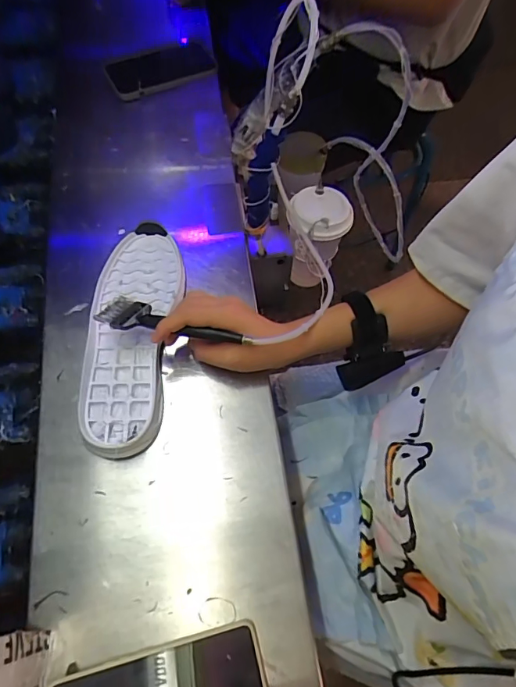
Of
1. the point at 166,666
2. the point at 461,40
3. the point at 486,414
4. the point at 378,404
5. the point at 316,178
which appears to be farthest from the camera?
the point at 461,40

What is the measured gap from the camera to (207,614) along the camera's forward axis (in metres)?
0.398

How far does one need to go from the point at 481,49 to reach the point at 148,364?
907 millimetres

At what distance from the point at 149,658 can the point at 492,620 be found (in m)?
0.265

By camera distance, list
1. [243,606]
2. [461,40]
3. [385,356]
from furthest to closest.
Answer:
1. [461,40]
2. [385,356]
3. [243,606]

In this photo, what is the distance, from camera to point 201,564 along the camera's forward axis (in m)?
0.413

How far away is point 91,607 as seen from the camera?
397mm

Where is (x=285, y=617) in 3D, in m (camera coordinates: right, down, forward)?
(0.024, 0.242, 0.402)

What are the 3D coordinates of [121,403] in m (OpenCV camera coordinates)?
(-0.141, 0.062, 0.469)

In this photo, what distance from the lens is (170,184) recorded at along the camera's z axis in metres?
0.626

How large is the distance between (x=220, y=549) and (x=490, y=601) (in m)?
0.234

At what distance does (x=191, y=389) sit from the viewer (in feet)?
1.607

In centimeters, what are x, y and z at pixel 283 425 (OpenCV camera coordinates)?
(3.3, 10.6, 59.3)

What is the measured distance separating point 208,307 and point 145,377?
0.104m

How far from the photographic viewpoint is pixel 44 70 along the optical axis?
0.723 m

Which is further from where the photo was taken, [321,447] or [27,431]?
[321,447]

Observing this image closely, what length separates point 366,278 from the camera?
147.0cm

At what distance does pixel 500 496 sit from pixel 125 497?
1.062 ft

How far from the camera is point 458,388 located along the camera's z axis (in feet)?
1.046

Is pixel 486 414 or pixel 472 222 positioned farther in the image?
pixel 472 222

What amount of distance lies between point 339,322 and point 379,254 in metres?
1.043

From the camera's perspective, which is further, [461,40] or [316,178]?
[461,40]

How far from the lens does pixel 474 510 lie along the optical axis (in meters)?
0.273
